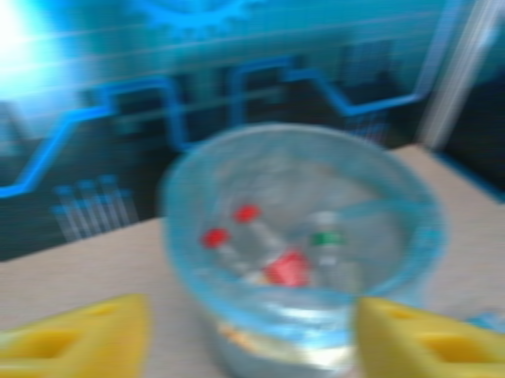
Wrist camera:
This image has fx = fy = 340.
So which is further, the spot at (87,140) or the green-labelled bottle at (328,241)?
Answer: the spot at (87,140)
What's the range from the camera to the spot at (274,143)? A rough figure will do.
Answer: about 439mm
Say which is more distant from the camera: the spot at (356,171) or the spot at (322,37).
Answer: the spot at (322,37)
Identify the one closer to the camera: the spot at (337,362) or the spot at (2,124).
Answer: the spot at (337,362)
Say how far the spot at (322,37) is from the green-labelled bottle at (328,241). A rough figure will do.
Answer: about 378mm
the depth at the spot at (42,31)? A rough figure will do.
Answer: about 429mm
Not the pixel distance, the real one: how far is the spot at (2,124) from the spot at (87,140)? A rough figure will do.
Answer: about 115mm
